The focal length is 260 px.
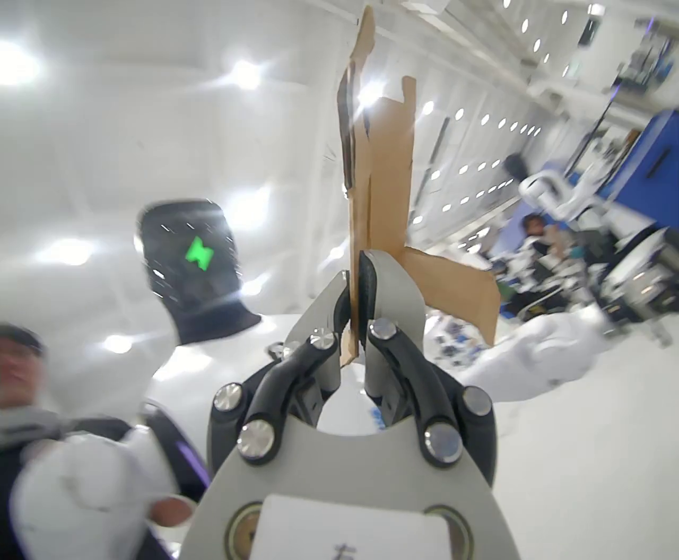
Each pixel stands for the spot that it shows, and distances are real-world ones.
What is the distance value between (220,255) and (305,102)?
13.806 feet

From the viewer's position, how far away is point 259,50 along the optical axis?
3.22 meters

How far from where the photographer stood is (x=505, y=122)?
6.42m

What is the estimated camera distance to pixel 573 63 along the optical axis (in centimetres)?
484.5

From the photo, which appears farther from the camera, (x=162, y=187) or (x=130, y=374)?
(x=130, y=374)

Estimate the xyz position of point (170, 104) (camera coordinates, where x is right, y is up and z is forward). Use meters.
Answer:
(-2.177, 2.035, 2.944)

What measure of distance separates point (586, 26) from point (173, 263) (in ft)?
25.44

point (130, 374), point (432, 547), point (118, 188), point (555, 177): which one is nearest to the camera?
point (432, 547)

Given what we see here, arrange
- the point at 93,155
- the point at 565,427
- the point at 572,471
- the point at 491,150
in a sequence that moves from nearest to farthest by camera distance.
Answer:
the point at 572,471
the point at 565,427
the point at 93,155
the point at 491,150

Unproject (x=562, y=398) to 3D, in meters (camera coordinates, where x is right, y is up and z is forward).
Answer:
(1.813, -1.087, 2.044)

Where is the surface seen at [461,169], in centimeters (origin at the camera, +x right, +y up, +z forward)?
(298.5, 256.9, 652.3)

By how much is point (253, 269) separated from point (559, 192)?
4.33 m

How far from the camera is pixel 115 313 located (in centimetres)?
337.0

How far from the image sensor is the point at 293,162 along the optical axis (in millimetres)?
4135

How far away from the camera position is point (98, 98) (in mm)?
2511

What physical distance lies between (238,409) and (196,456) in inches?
12.08

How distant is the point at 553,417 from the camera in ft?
6.51

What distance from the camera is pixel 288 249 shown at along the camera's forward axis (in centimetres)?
482.9

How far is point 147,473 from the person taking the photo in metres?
0.28

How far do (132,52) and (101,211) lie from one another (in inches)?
74.18

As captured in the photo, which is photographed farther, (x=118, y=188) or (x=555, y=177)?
(x=118, y=188)

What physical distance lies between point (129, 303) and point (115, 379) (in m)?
1.35

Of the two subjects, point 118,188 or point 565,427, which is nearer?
point 565,427
